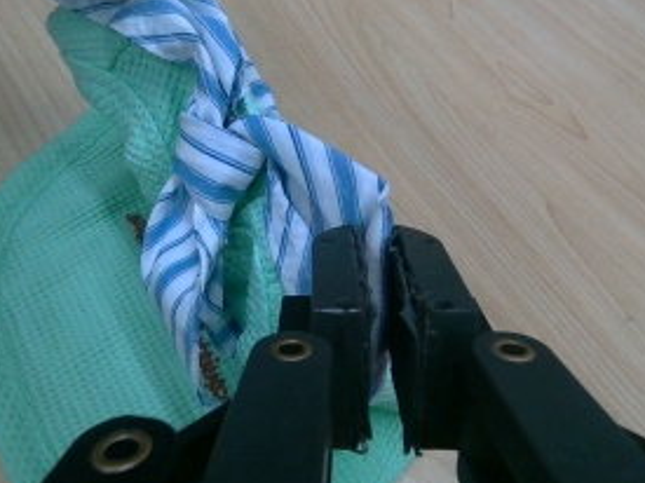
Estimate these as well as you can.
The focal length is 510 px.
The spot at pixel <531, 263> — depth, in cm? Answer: I'd say 21.0 centimetres.
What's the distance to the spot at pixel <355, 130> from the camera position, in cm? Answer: Somewhere near 23.2 centimetres.
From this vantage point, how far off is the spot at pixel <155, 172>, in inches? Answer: I'd estimate 5.6 inches.
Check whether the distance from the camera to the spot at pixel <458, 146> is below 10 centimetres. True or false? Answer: false
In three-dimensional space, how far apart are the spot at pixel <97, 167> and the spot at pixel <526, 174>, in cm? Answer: 18.5 centimetres
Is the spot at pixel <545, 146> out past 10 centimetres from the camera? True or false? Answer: true
